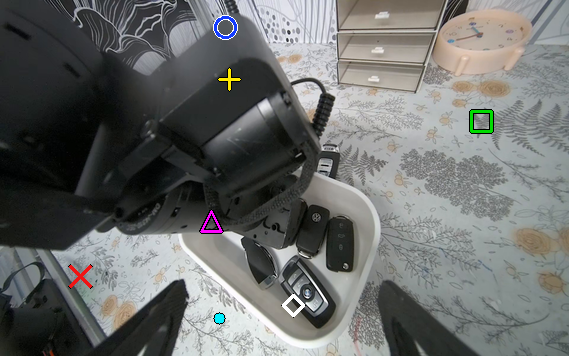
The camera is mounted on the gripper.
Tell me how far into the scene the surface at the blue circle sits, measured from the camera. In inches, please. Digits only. 3.1
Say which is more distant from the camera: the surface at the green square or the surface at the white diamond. surface at the green square
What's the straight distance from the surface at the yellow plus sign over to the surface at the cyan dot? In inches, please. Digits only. 11.5
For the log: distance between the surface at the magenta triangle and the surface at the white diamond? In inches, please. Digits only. 6.8
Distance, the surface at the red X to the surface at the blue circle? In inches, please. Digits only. 19.7
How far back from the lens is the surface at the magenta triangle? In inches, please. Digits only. 5.4
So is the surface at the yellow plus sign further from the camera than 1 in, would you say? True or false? True
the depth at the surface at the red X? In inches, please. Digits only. 14.3
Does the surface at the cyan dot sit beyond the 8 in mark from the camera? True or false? True
